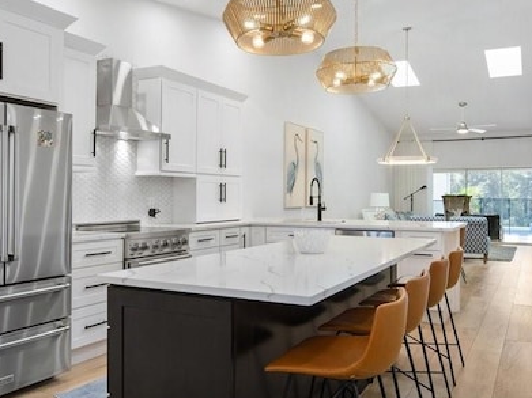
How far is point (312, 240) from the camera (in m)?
2.910
